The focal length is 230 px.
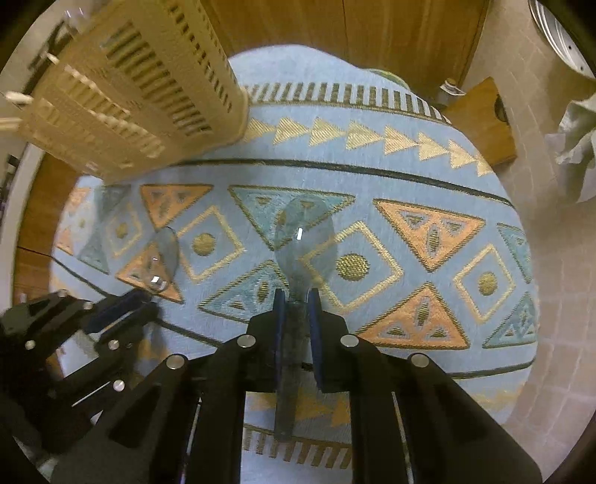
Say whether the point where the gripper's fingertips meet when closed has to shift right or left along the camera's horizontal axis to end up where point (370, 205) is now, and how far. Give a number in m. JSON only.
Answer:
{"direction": "right", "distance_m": 0.046}

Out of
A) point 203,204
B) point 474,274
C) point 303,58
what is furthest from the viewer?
point 303,58

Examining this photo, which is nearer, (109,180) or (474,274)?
(474,274)

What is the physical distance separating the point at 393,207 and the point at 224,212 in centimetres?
11.7

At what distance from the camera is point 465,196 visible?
0.134 m

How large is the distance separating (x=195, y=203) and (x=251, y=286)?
0.080 meters

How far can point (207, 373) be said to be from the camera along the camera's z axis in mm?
68

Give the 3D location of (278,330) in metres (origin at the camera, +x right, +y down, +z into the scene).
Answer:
(-0.008, 0.037, 0.089)

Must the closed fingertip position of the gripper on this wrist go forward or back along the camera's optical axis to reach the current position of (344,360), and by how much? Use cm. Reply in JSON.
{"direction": "back", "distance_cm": 5.5}

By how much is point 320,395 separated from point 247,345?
84 millimetres

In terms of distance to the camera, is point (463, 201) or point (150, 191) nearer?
point (463, 201)

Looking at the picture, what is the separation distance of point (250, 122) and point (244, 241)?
0.337 ft

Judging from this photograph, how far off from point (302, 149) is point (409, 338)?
0.151 m

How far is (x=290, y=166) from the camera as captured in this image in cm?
15.8

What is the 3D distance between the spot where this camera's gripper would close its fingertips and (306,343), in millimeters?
27

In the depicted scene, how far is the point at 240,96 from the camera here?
16.2 cm

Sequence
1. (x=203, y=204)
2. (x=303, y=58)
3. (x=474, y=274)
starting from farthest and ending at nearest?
1. (x=303, y=58)
2. (x=203, y=204)
3. (x=474, y=274)

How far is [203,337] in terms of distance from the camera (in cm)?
14.4

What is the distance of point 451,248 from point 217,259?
16.2cm

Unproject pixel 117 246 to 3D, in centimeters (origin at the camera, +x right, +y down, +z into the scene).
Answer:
(-17.4, 0.5, 17.2)

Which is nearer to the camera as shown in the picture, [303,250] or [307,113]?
[303,250]

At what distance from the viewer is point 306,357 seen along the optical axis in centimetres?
13.1

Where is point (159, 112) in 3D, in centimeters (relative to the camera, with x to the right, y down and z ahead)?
(-9.4, -8.8, 11.6)

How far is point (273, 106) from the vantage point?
0.568 ft

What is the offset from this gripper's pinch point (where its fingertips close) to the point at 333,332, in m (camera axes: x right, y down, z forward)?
(0.014, 0.001, -0.040)

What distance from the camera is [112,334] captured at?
0.103 m

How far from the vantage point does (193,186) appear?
0.169m
